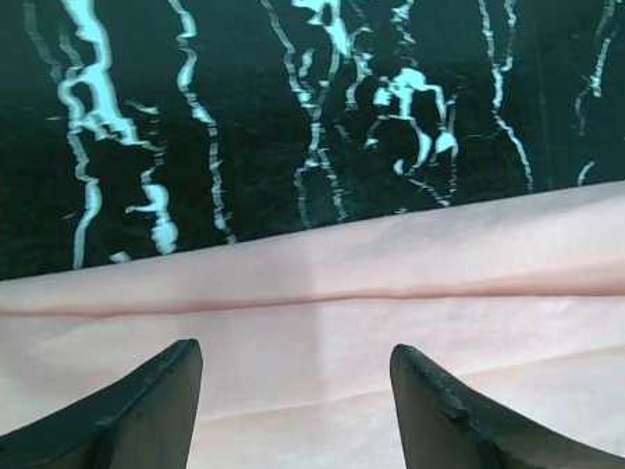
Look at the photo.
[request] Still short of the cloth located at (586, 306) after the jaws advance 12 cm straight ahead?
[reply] no
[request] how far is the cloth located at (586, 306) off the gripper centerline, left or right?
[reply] right 0.13 m
